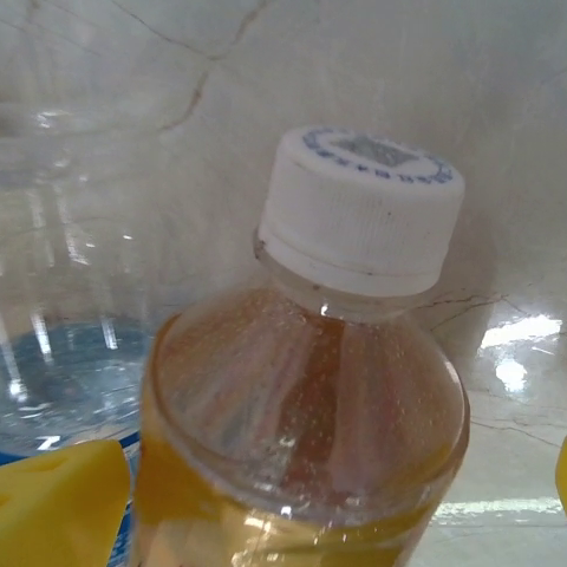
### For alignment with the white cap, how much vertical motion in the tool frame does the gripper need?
up by 5.1 cm

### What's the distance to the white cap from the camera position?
6.9 cm

